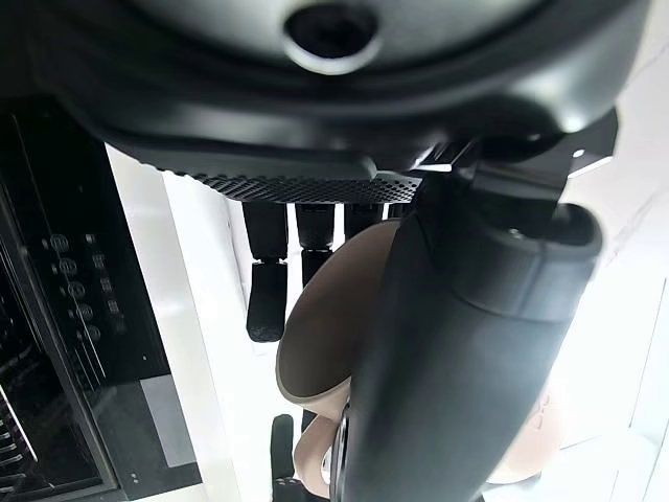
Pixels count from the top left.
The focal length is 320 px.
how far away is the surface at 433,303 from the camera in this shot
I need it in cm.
Roughly 6.2 cm from the viewpoint.
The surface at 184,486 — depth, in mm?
Roughly 411 mm.
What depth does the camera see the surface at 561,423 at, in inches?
It's roughly 4.3 in from the lens.
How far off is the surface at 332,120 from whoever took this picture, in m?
Close to 0.051 m.
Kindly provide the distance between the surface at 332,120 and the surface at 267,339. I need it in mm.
Best guess: 121 mm.
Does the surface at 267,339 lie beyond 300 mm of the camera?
No.
